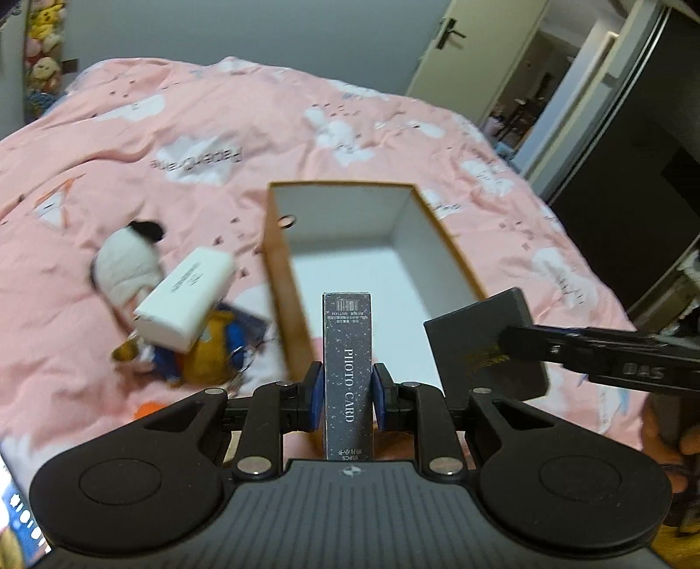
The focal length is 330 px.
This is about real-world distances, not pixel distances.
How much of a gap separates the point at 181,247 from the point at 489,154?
122.7 centimetres

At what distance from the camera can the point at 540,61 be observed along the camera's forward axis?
138.77 inches

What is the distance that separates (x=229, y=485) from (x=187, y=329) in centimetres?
24.5

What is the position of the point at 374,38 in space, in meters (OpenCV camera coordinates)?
(0.146, -1.652, 1.646)

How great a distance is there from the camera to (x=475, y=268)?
18.58 inches

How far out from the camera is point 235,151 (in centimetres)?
53.2

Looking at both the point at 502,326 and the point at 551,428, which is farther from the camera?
the point at 502,326

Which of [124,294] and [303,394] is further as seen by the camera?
[124,294]

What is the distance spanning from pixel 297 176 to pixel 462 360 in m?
0.455

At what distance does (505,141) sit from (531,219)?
3.837 metres

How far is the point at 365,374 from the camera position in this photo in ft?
0.479

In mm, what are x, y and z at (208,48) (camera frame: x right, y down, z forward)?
(-849, -1441, 1389)

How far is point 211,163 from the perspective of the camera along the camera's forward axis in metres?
0.522

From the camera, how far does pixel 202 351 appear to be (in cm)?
29.4

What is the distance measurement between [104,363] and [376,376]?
0.255 m

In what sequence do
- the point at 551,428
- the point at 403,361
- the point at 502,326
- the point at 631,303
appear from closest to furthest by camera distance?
the point at 551,428 < the point at 502,326 < the point at 403,361 < the point at 631,303

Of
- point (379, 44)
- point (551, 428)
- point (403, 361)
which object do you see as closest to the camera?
point (551, 428)

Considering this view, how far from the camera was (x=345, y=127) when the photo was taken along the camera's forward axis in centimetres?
74.3

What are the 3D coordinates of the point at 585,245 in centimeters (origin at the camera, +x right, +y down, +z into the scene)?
(148.4, -29.7, 167.1)

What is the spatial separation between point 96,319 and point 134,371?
68 millimetres

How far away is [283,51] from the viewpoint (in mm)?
1574

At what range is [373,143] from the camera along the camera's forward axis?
810mm
